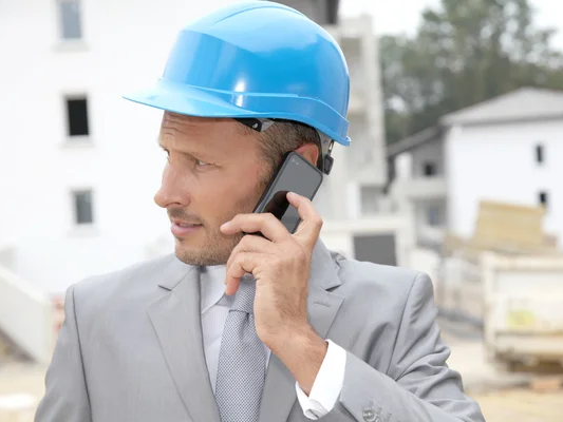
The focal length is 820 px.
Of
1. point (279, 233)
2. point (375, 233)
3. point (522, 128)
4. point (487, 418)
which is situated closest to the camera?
point (279, 233)

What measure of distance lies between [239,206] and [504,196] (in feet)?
180

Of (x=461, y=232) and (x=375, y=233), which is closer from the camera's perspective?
(x=375, y=233)

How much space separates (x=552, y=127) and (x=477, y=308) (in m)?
27.7

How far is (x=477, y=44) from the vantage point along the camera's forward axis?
70302 millimetres

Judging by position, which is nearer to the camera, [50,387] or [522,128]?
[50,387]

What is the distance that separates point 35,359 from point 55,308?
4.94m

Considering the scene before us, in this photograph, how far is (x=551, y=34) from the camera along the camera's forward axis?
71.7 meters

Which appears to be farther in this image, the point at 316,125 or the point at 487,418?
the point at 487,418

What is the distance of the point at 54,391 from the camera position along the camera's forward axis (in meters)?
1.75

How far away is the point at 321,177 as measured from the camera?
5.83 ft

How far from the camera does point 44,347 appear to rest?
17034 millimetres

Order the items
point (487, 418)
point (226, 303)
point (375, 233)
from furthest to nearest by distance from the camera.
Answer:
point (375, 233), point (487, 418), point (226, 303)

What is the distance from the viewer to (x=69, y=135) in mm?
24942

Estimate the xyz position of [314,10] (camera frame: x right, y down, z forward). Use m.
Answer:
(1.01, -6.19, 25.34)

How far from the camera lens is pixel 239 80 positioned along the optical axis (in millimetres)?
1673

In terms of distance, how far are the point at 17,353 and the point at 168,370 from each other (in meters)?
17.7

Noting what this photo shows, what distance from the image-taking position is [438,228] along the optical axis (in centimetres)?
5690

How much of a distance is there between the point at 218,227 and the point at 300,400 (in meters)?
0.39

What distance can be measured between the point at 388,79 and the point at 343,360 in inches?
2904

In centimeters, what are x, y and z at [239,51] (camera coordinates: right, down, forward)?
(-9, -32, 166)

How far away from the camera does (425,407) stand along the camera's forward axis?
61.6 inches

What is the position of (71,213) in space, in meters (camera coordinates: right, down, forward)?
(-6.39, 0.08, 25.04)
